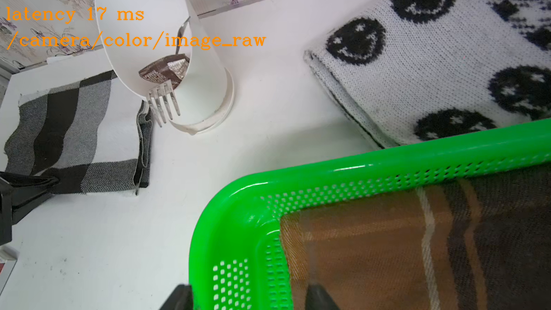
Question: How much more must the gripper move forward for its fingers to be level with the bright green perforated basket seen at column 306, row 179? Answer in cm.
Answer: 12.3 cm

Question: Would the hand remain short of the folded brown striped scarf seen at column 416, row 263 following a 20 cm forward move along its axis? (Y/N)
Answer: N

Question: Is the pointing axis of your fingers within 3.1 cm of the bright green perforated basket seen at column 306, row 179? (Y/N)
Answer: N

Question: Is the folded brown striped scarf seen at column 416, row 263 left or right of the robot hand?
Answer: Right

